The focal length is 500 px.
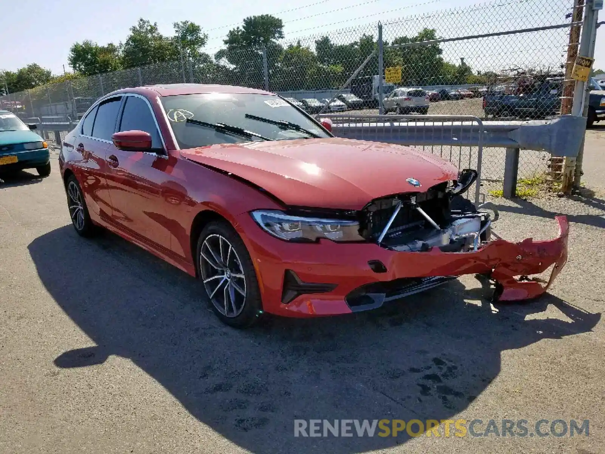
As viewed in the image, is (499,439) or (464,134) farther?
(464,134)

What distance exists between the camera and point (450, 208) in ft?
13.1

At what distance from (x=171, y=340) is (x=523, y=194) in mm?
5556

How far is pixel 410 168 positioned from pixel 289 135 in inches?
52.6

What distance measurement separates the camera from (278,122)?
466 cm

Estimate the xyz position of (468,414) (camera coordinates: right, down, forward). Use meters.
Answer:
(0.85, 0.96, 2.58)

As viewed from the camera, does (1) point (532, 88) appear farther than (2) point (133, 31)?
No

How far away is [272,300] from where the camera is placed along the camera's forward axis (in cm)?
319

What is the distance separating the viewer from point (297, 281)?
121 inches

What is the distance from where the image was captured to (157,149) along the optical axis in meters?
4.07

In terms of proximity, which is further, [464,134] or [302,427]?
[464,134]

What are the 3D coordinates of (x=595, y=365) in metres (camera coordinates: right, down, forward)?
(1.73, 0.82, 2.96)

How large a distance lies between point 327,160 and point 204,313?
151cm

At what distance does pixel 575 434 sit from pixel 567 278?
7.08 feet

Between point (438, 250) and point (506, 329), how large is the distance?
0.80 meters

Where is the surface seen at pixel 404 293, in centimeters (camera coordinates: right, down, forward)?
(67, 44, 327)

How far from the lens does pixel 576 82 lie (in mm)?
6516

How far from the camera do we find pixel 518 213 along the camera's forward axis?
6.28 m

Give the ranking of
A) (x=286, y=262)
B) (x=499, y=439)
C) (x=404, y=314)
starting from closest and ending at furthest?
(x=499, y=439)
(x=286, y=262)
(x=404, y=314)

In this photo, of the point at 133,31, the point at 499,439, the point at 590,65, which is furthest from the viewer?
the point at 133,31

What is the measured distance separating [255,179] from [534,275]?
255 cm

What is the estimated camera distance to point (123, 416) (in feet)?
8.82

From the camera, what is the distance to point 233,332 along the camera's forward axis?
11.7ft
